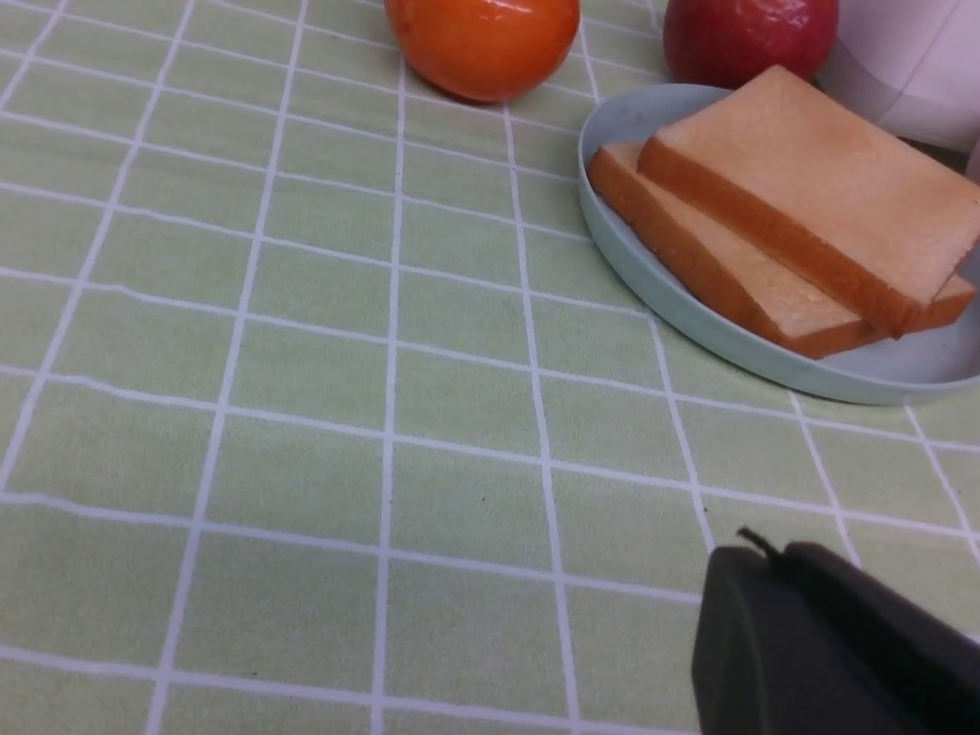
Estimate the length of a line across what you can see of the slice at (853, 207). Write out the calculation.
Physical size ≈ 11.0 cm
Opposite edges: (704, 109), (953, 273)
Size in the image = √((953 − 704)² + (273 − 109)²) = 298 px
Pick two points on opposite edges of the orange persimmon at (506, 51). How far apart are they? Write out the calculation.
Physical size ≈ 7.0 cm
Opposite edges: (401, 51), (569, 51)
Size in the image = 569 − 401 = 168 px
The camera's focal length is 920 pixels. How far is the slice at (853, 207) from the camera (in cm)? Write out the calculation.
Depth = focal length × physical size ÷ size in the image = 920 × 11.0 ÷ 298 = 34.0 cm
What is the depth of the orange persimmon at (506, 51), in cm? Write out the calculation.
Depth = focal length × physical size ÷ size in the image = 920 × 7.0 ÷ 168 = 38.3 cm
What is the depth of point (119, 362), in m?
0.25
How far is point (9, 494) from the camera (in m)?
0.22
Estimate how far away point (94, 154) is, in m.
0.31
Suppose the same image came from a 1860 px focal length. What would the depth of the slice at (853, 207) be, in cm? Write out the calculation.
Depth = focal length × physical size ÷ size in the image = 1860 × 11.0 ÷ 298 = 68.7 cm
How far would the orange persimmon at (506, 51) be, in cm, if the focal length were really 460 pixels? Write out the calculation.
Depth = focal length × physical size ÷ size in the image = 460 × 7.0 ÷ 168 = 19.2 cm
